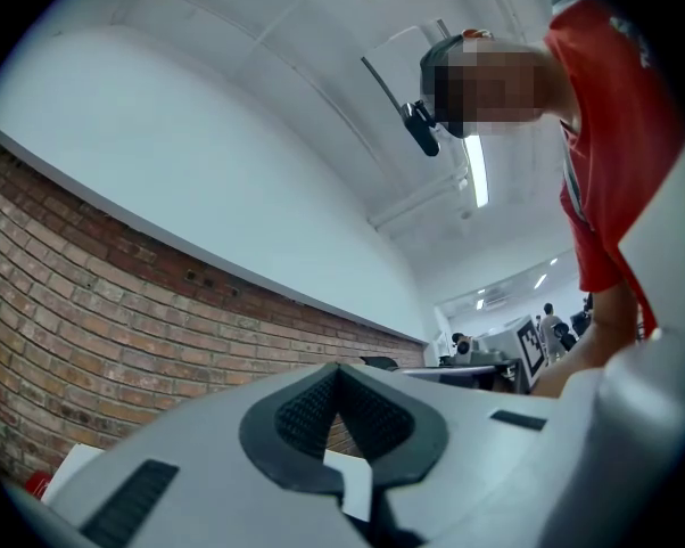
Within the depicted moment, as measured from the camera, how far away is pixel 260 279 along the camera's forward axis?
2.326 ft

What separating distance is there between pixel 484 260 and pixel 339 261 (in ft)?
10.16

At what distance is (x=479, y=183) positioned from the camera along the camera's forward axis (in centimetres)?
177.3

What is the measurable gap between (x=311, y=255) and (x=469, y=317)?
22.021ft

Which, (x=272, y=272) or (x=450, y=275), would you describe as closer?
(x=272, y=272)

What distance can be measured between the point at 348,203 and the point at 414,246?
6.391ft

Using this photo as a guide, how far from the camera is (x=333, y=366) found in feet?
0.33

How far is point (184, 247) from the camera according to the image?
49.4cm

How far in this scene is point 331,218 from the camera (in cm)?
141.0

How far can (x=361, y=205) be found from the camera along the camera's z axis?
2294 mm

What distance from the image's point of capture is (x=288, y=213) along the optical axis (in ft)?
3.21

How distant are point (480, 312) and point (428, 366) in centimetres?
446.7

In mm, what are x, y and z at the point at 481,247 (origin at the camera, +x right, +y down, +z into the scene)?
(2733, -526, 2860)

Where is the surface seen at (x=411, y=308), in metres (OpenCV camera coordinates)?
(1.021, 0.502, 2.433)

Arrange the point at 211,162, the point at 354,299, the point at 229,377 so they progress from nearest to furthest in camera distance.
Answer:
the point at 229,377 → the point at 211,162 → the point at 354,299

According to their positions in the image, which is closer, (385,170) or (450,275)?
(385,170)

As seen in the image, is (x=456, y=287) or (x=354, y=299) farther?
(x=456, y=287)

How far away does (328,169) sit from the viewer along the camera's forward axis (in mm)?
1852

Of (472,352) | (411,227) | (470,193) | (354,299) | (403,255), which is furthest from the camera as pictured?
(403,255)

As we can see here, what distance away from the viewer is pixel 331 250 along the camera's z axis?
1.23 m

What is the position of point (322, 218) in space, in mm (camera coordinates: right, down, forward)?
(-152, -433, 1293)

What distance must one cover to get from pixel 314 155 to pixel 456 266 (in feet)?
10.14

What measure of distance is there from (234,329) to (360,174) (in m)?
2.18
